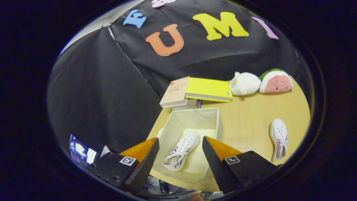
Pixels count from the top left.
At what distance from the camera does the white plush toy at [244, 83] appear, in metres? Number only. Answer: 0.381
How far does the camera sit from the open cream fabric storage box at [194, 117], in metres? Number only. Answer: 0.347
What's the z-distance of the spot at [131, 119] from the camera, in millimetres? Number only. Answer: 772
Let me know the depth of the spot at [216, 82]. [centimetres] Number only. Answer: 52.6
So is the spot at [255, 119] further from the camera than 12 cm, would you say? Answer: Yes
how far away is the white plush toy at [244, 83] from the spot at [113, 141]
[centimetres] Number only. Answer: 114.0
